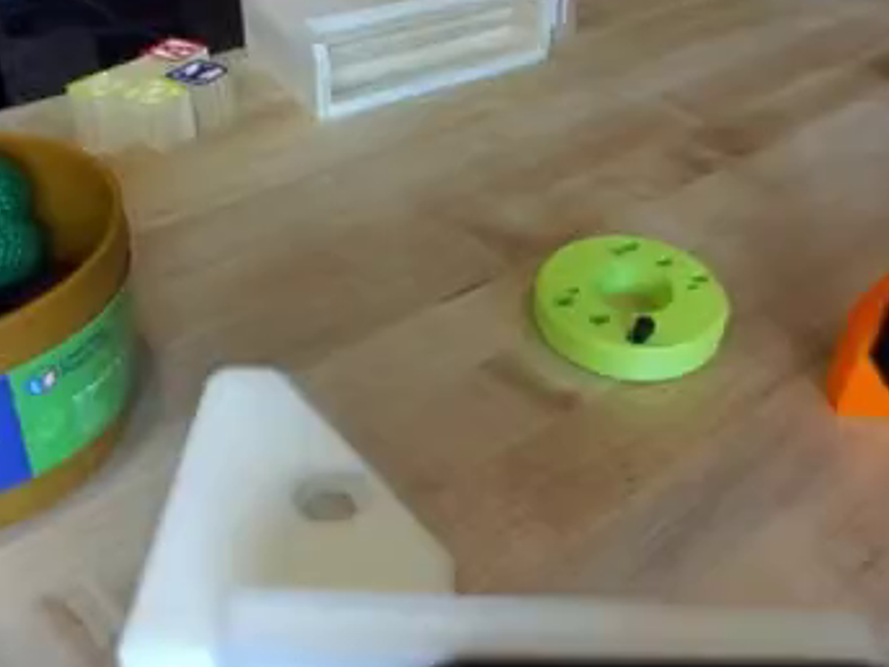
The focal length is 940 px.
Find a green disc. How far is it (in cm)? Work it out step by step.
Position in the image: (629, 298)
Endpoints: (536, 289), (724, 327)
Size in pixels = √((724 - 536)² + (327 - 289)²) = 192 px
Actual size ≈ 8.7 cm
Distance = focal length × actual size / size in pixels = 940 × 8.7 / 192 = 42.6 cm
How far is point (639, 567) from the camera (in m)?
0.347
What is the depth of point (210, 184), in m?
0.547
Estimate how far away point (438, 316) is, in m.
0.458
